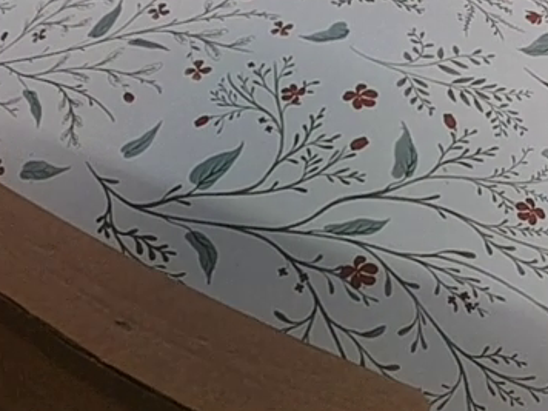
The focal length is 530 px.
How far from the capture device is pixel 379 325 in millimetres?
217

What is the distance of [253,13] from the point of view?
30.5cm

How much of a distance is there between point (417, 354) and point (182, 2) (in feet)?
0.825

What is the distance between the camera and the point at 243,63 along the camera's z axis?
0.287m

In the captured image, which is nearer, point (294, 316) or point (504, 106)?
point (294, 316)

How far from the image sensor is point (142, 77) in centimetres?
29.2

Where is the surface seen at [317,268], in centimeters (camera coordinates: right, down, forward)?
(1.9, 2.8, 23.1)

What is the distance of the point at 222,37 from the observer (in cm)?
29.9

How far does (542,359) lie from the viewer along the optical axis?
0.199m

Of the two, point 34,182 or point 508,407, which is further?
point 34,182

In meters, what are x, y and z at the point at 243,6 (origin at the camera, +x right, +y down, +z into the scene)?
(-0.021, -0.122, 0.308)

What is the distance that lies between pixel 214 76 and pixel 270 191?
0.264ft

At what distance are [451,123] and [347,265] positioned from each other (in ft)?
0.307

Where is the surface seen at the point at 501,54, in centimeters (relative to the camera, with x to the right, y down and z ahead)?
(12.8, -8.8, 27.3)

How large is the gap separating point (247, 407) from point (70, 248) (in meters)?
0.077

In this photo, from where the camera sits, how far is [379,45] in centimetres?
28.4

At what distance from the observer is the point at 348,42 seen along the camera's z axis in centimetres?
28.7

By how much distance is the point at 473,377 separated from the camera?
0.201m

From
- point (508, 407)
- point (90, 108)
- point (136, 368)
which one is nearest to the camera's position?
point (136, 368)

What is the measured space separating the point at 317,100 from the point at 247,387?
0.636ft

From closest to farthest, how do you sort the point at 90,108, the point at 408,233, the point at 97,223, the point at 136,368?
the point at 136,368, the point at 408,233, the point at 97,223, the point at 90,108

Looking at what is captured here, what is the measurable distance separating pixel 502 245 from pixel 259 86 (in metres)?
0.150
